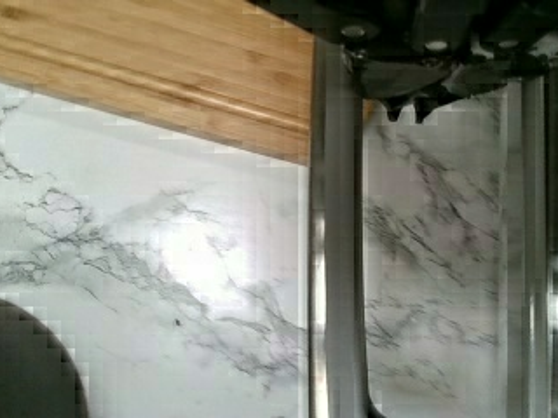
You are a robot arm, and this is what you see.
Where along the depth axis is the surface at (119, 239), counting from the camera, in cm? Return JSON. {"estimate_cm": 32.8}
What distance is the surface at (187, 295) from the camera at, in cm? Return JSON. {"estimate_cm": 32.5}
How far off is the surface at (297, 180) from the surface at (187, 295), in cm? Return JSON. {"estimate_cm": 9.5}
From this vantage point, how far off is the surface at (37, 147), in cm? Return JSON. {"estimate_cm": 33.2}
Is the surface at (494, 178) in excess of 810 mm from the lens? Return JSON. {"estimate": false}
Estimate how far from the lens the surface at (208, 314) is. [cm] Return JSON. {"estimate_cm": 32.4}
